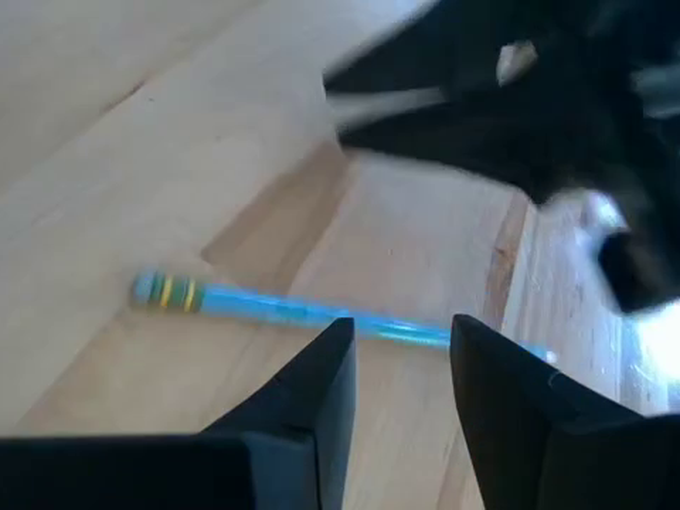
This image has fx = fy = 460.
Where along the depth axis is the surface at (653, 33), counting from the camera? (Unit: cm)
Answer:
13.1 cm
Looking at this photo, what's the depth of the surface at (543, 459)? (Unit: cm)
Answer:
5.9 cm
Compute the norm of the vector from the surface at (153, 142) to the surface at (140, 446). (Unit: cm)
Answer:
13.8 cm
What is the depth value of the surface at (153, 142)? (Unit: cm)
Answer:
15.4 cm
Quick sanity check: the surface at (140, 46) more than 7 cm out from the camera? Answer yes or no.
Answer:
yes
distance from camera to the surface at (281, 216)? (Unit: cm)
Answer:
16.9 cm
Find the distance between the surface at (140, 446) and the camera. (Unit: cm)
Answer:
3.5 cm
Give me the range from the camera to the surface at (279, 257). (Unit: cm)
Answer:
16.2 cm
